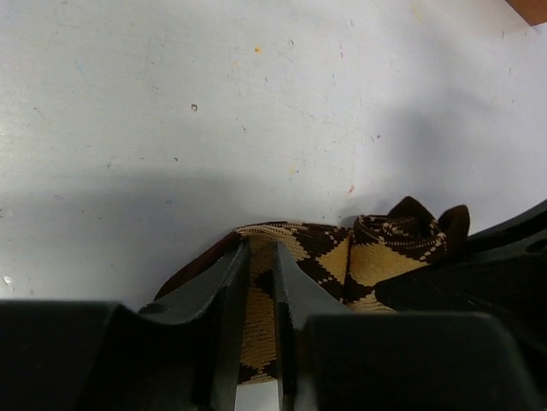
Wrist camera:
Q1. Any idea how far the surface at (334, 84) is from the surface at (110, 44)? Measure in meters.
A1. About 0.12 meters

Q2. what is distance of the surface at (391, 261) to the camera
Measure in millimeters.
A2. About 163 millimeters

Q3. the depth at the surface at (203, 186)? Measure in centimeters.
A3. About 14 centimeters

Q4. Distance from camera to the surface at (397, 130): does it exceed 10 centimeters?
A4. Yep

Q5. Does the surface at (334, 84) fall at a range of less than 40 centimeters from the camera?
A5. Yep

